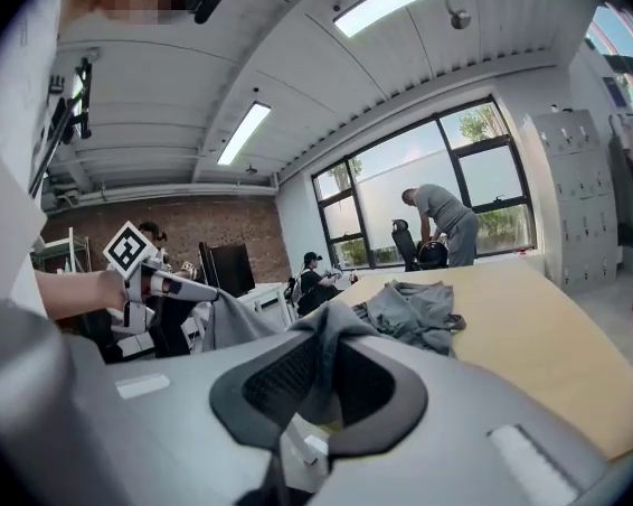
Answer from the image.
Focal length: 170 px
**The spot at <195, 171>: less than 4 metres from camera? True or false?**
true

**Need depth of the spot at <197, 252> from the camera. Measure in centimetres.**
around 273.9 centimetres

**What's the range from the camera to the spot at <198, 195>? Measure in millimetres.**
around 2810 millimetres

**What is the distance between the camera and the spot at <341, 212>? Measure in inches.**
around 126.4 inches

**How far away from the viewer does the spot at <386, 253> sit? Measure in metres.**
around 2.783 metres

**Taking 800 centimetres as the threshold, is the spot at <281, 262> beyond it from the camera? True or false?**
false

